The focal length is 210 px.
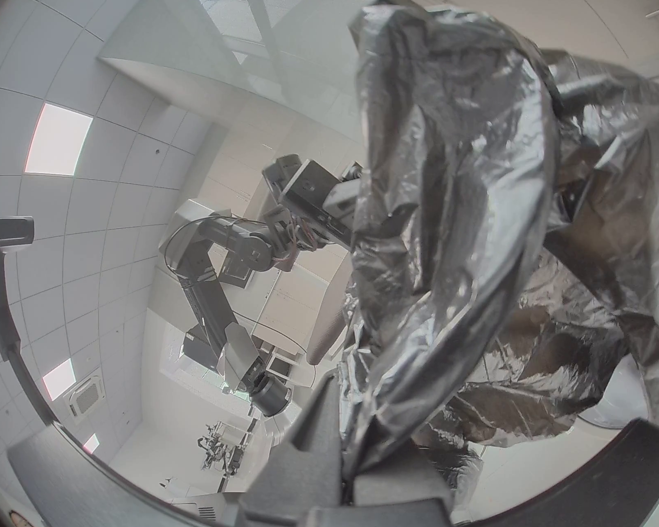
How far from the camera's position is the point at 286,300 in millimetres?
2972

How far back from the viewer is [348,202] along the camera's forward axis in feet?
0.59

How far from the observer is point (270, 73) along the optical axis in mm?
759

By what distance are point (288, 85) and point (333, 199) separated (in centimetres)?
96.5

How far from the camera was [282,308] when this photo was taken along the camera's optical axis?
3.01 m

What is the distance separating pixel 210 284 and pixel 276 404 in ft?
1.00

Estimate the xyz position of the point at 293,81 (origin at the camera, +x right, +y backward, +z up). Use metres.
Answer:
(-0.175, -0.769, 0.819)

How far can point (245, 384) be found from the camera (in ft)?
1.41

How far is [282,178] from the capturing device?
247 millimetres

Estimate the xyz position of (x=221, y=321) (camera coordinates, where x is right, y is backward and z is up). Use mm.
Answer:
(-235, -428, -126)

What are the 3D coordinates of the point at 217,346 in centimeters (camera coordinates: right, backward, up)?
(-24.9, -42.5, -18.4)

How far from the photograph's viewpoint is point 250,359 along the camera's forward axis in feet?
1.46

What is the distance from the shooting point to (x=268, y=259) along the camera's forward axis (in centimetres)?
29.9

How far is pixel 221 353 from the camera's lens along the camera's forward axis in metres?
0.43
